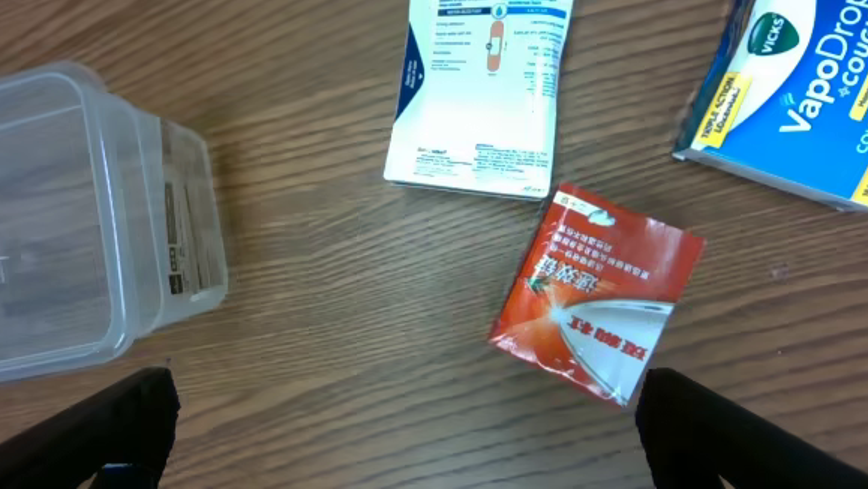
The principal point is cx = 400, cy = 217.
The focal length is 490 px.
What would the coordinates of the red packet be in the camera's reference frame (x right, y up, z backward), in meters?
(0.098, -0.022, -0.228)
